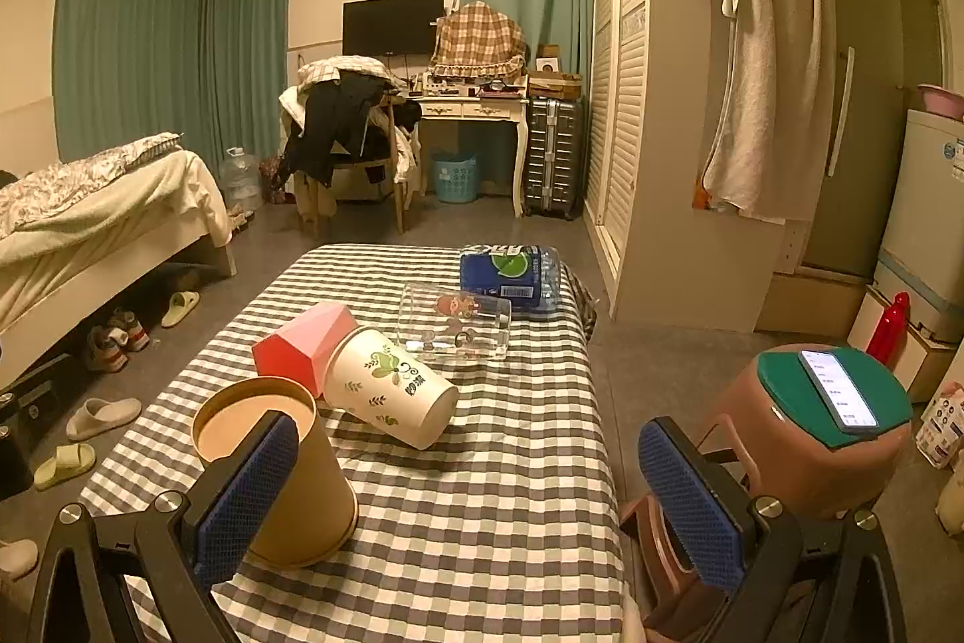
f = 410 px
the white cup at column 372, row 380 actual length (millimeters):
96
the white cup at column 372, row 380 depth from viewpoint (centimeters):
27.0
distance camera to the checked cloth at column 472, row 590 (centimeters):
18.6
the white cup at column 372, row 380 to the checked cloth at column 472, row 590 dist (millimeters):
152
